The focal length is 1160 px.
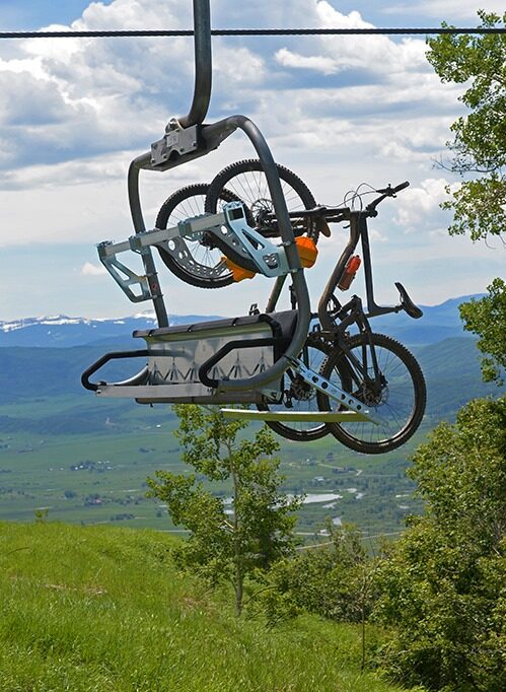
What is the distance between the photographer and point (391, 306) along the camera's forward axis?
6.49 meters

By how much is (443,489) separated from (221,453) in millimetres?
10423

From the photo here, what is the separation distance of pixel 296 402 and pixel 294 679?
28.5ft

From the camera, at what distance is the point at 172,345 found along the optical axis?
6520 millimetres

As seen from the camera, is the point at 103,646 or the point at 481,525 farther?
the point at 481,525

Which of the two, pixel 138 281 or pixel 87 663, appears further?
pixel 87 663

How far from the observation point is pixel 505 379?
24.6 metres

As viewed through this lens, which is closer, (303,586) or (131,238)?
(131,238)

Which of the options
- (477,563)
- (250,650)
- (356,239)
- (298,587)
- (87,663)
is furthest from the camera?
(298,587)

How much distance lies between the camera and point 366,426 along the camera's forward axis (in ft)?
21.3

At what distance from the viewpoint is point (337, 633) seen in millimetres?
39031

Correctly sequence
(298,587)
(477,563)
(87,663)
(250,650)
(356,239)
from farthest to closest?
(298,587), (477,563), (250,650), (87,663), (356,239)

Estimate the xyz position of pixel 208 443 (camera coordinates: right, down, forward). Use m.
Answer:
(-1.33, 2.93, 34.69)

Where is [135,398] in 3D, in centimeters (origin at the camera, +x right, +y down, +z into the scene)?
(-65, 29, 641)

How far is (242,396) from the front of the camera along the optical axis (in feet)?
18.7

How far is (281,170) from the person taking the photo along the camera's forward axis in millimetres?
6348

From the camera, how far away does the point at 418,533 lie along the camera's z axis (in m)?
30.8

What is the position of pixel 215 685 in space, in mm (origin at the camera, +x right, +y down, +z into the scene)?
(-384, 3473, 11883)

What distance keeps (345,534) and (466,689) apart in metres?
20.6

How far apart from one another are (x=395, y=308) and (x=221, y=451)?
106ft

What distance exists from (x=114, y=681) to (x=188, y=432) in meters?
23.4

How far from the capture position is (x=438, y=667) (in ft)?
97.6

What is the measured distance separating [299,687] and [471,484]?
15568 millimetres
